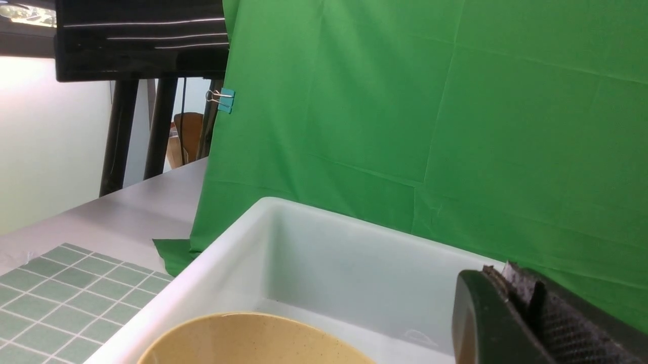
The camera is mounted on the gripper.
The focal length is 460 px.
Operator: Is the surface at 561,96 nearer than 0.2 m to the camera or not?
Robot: no
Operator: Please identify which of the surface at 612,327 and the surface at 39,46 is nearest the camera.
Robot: the surface at 612,327
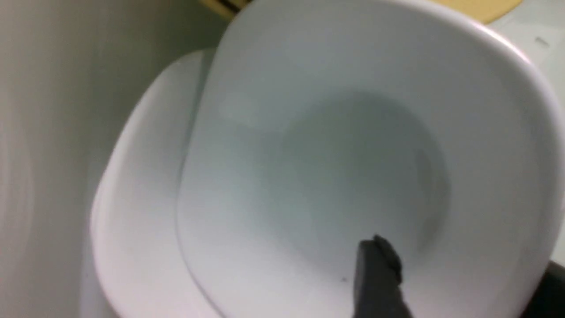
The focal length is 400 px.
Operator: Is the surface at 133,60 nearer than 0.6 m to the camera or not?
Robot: yes
